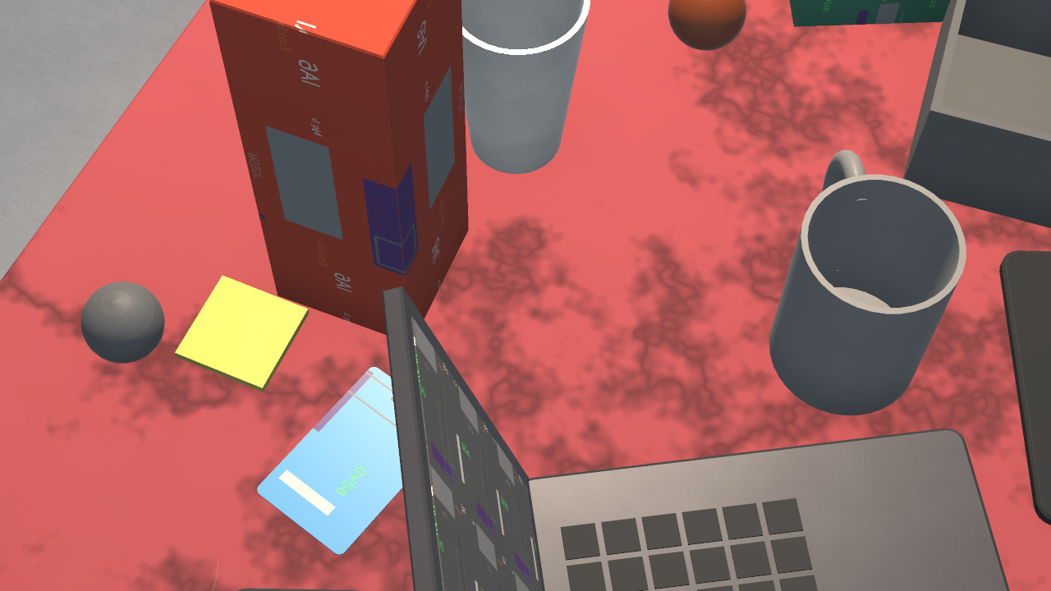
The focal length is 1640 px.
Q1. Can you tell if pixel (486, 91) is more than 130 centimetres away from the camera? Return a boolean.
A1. false

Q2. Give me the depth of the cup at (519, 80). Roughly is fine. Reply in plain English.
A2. Somewhere near 79 centimetres.

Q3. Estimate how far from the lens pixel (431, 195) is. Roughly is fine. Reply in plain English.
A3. Maybe 76 centimetres.

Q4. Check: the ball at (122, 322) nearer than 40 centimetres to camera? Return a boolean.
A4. false

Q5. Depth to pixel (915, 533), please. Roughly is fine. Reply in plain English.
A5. 76 centimetres.

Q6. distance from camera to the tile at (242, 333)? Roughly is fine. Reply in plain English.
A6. Somewhere near 82 centimetres.

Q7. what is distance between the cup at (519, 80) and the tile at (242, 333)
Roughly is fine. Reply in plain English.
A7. The distance is about 19 centimetres.

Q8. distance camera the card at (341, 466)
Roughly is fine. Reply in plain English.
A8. 79 centimetres, roughly.

